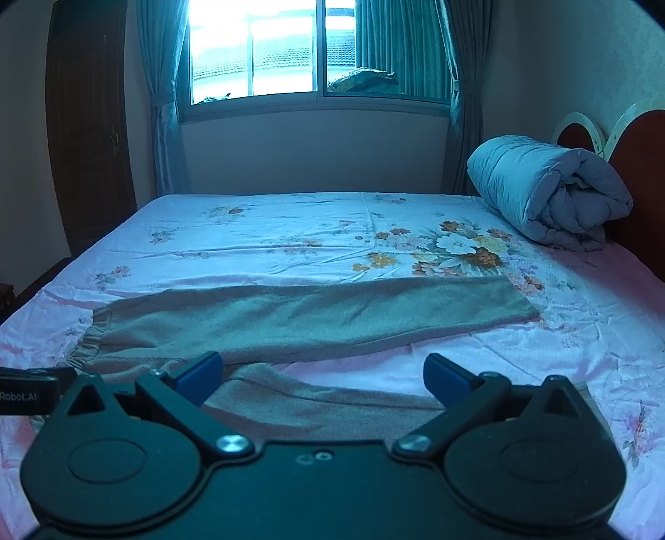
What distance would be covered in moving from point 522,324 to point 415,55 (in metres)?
3.131

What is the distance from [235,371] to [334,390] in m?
0.135

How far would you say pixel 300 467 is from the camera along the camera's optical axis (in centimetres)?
5.1

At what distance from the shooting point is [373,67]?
2.487m

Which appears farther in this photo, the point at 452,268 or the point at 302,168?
the point at 302,168

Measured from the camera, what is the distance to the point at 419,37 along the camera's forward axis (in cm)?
232.2

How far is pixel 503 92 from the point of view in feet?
4.505

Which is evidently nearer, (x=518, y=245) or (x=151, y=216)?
(x=518, y=245)

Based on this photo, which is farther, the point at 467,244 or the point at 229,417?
the point at 467,244

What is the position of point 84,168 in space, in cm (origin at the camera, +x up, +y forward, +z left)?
(81.6, 158.8, 172.6)

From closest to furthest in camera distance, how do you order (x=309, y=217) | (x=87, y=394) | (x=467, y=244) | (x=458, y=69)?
(x=87, y=394), (x=467, y=244), (x=309, y=217), (x=458, y=69)

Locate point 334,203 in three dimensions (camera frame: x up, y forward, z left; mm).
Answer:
(300, 1135, -30)

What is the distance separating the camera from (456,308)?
1.756ft

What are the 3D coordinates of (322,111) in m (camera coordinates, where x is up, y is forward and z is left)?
(0.949, 1.525, 0.024)

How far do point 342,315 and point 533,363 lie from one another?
0.337m

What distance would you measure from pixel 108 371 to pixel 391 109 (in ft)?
5.761

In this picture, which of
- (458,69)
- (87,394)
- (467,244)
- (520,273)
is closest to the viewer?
(87,394)

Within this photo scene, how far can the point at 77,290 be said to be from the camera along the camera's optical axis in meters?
0.602

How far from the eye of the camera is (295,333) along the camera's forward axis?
480 millimetres

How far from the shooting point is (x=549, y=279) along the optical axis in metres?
0.625

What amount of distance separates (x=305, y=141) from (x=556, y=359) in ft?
5.207

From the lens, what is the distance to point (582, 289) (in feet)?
1.905

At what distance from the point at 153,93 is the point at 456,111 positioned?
1698mm
